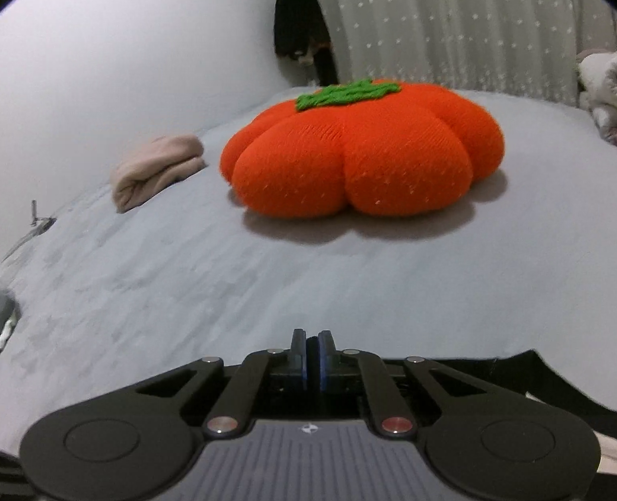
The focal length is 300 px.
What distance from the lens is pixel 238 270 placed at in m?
0.27

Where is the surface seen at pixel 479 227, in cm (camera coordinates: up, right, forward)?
(2.4, 16.0, 24.5)

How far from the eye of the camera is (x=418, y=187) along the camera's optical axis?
0.24m

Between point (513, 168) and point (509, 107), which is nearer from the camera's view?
point (513, 168)

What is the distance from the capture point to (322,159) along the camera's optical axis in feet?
0.85

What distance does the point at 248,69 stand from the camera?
6.352ft

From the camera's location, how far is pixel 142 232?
40.1cm

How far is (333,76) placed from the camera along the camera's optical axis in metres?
2.22

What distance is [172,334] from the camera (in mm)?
217

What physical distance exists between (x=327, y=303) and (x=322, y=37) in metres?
2.38

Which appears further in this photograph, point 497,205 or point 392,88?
point 392,88

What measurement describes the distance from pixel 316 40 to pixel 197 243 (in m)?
2.25

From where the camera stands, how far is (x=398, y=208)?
258mm

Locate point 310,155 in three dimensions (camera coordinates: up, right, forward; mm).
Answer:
(88, 2, 264)

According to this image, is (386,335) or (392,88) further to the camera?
(392,88)

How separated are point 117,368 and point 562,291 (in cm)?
35.9

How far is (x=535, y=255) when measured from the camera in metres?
0.20

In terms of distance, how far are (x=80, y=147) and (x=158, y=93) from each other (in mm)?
582

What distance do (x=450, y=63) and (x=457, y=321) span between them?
216.1 centimetres

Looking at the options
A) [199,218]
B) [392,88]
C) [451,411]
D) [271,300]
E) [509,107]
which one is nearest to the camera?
[451,411]

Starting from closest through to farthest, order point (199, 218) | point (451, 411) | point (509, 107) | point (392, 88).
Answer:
point (451, 411) → point (392, 88) → point (199, 218) → point (509, 107)

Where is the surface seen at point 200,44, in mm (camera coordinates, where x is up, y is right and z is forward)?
(1406, -721, 1563)

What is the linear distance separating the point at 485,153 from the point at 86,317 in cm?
47.4
